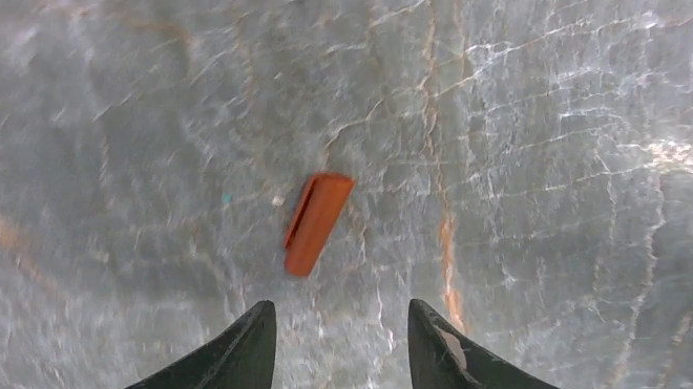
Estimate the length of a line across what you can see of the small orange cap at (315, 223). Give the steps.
Real span: about 1.5 cm
Endpoints: (294, 214), (331, 230)
Apparent span = sqrt((331 - 294)^2 + (230 - 214)^2) = 40 px
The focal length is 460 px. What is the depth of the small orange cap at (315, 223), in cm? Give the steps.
Distance = focal length * real span / apparent span = 460 * 1.5 / 40 = 17.2 cm
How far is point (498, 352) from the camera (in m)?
0.206
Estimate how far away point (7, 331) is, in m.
0.187
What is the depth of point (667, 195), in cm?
17.3
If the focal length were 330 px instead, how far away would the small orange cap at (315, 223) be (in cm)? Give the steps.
Distance = focal length * real span / apparent span = 330 * 1.5 / 40 = 12.4 cm
